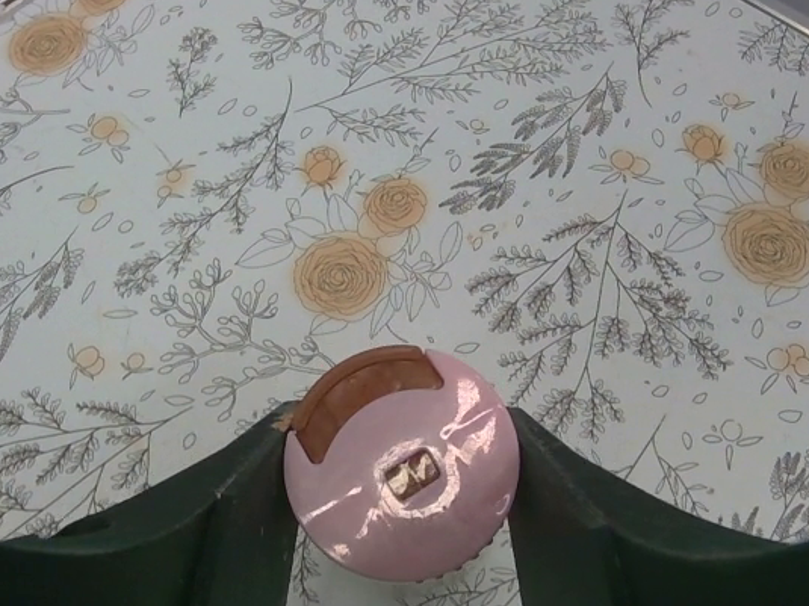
The pink-lidded bottle: how wide? A rough figure will do.
Answer: approx. 5 cm
